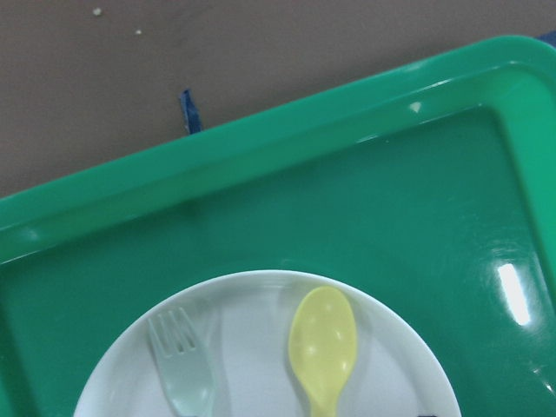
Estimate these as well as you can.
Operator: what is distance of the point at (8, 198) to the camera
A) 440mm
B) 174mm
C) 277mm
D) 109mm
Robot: B
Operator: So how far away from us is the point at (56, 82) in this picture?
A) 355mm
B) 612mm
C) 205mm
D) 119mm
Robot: C
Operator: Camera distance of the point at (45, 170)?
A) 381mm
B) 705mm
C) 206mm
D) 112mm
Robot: C
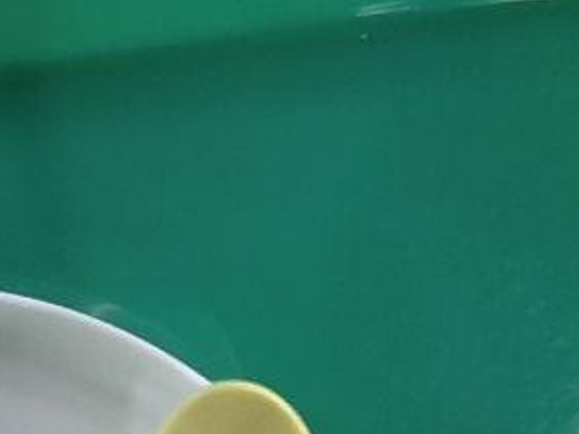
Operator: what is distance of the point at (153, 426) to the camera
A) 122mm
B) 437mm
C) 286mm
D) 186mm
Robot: D
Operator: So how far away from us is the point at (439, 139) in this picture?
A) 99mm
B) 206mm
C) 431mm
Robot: B
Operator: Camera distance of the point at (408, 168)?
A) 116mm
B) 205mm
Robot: B
